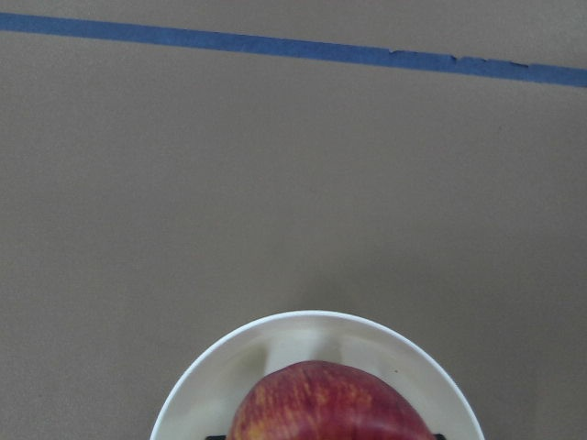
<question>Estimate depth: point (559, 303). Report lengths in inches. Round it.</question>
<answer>approximately 8in</answer>
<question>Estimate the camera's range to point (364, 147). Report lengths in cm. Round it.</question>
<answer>approximately 21cm</answer>
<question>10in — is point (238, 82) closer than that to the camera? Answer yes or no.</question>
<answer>yes</answer>
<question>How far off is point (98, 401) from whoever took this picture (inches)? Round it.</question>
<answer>approximately 8in</answer>
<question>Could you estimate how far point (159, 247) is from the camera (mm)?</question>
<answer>approximately 206mm</answer>
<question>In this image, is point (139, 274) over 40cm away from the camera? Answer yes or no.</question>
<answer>no</answer>
